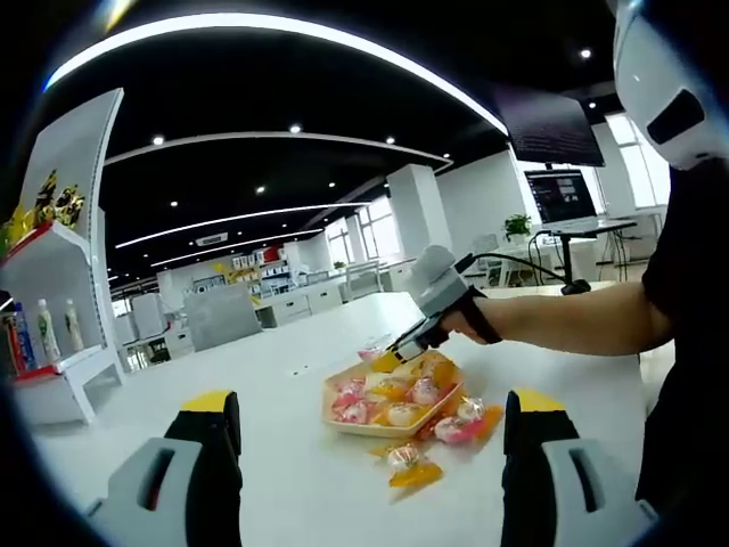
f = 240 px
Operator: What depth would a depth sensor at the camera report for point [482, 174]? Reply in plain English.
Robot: Maybe 428 cm.
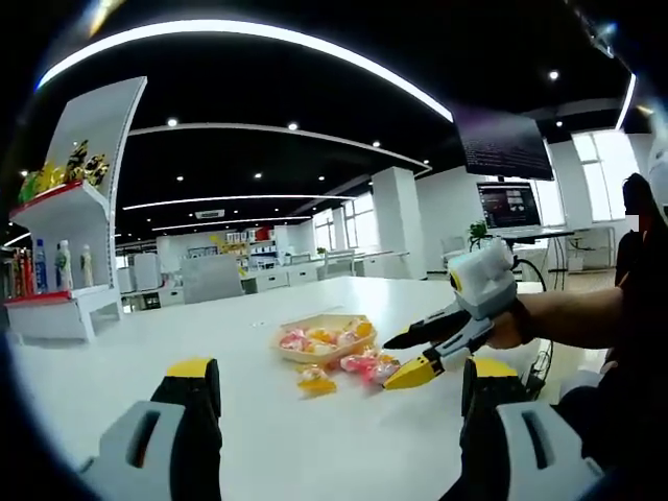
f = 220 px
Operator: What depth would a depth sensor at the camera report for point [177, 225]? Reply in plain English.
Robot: Maybe 492 cm.
